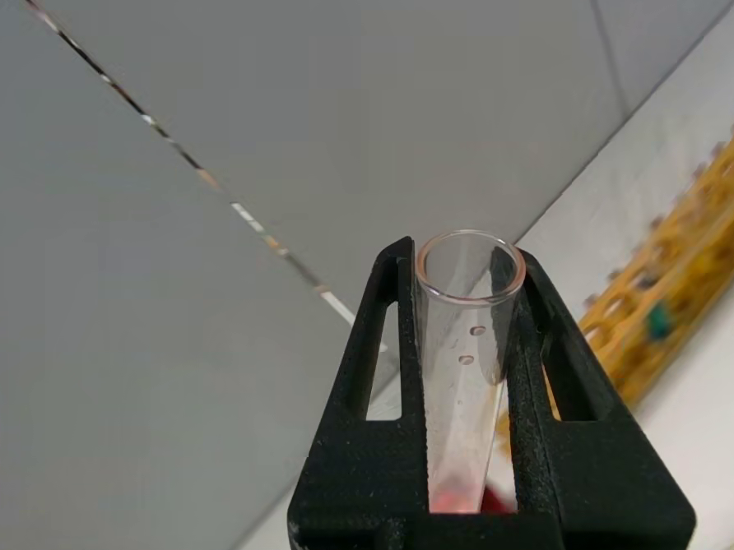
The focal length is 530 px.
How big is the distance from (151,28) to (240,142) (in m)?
0.092

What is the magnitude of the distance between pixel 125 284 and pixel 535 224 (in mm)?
417

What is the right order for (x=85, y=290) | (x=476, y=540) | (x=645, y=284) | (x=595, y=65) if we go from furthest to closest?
(x=595, y=65)
(x=85, y=290)
(x=645, y=284)
(x=476, y=540)

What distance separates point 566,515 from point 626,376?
1.302 feet

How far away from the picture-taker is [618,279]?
0.384m

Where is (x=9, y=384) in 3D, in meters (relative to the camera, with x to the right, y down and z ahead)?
(-0.252, 0.078, 0.394)

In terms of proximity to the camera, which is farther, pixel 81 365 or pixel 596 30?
pixel 596 30

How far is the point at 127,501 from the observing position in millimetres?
476

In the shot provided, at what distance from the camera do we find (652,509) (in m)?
0.064

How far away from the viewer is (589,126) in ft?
1.888

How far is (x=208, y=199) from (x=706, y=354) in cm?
40.6

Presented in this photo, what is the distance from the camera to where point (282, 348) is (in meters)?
0.493

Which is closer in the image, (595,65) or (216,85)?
(216,85)

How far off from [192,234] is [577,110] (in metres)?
0.415

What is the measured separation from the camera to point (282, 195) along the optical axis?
0.438 meters

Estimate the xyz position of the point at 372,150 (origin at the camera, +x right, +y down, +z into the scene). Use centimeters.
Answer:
(0.6, -10.8, 46.1)

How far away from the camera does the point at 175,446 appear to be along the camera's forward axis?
0.478m

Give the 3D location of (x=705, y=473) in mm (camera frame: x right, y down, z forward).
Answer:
(237, 140, 352)

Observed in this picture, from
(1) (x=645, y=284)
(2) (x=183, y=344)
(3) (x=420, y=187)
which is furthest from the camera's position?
(3) (x=420, y=187)

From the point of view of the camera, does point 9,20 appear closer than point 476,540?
No

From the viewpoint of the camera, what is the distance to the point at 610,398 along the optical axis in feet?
0.265

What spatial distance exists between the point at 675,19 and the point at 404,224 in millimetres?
405

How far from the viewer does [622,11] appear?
53.4cm
